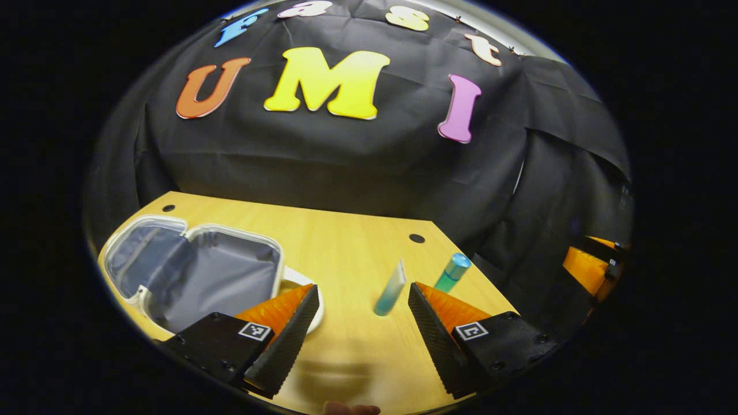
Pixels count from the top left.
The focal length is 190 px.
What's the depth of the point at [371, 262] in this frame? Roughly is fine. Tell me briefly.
Roughly 42cm.
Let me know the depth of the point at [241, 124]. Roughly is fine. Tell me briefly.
It's about 40cm away.
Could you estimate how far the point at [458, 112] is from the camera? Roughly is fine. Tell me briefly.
That's 50cm.
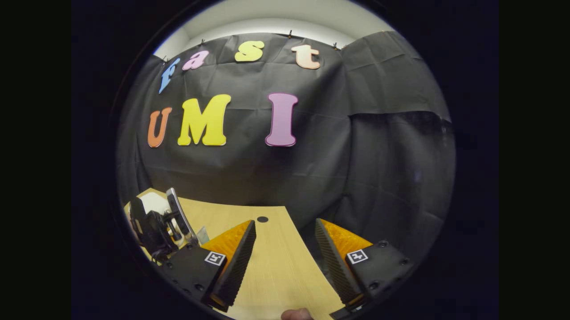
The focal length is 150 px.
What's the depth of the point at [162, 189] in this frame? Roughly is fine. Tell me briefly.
Roughly 72cm.
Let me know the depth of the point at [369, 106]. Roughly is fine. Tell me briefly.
It's about 67cm away.
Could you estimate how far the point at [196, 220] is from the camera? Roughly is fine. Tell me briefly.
That's 57cm.
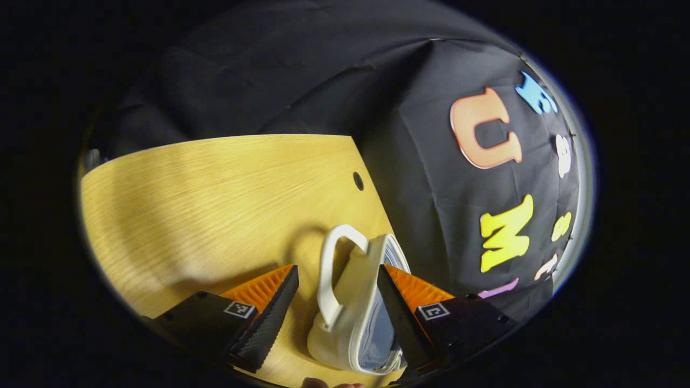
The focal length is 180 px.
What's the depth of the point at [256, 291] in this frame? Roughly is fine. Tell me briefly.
Roughly 8cm.
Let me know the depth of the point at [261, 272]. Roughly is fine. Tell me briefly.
It's about 12cm away.
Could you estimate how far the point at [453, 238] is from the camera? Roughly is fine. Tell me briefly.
That's 52cm.
